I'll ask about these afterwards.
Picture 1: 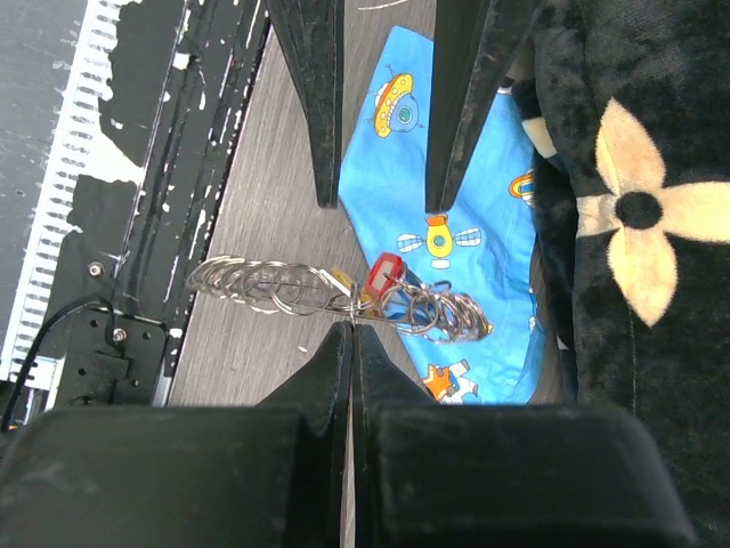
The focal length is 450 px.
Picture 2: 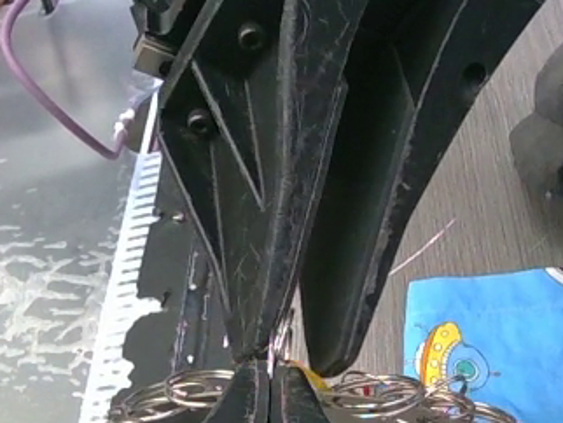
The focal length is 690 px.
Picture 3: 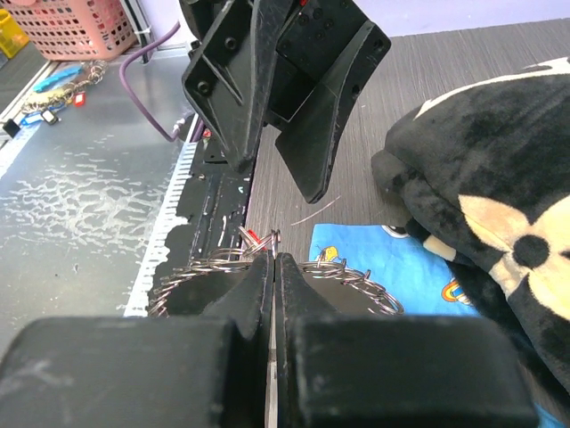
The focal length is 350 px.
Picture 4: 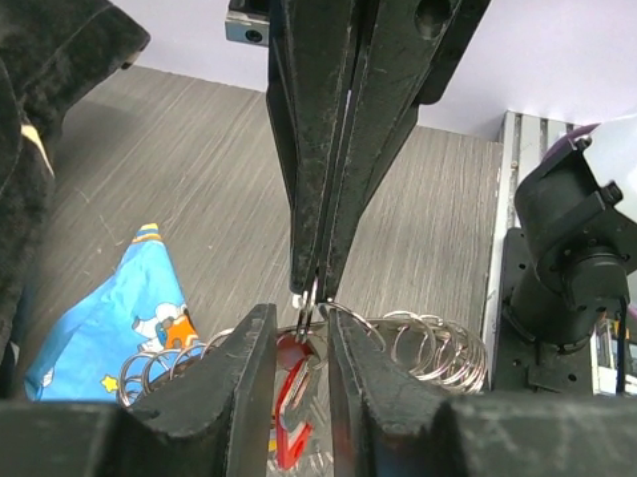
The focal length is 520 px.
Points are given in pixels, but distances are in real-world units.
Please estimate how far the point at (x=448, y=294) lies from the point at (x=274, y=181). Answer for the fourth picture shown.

My estimate is 0.21 metres.

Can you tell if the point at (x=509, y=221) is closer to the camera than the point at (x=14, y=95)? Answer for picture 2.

yes

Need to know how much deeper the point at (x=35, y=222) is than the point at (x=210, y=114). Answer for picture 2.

About 0.40 metres further away.

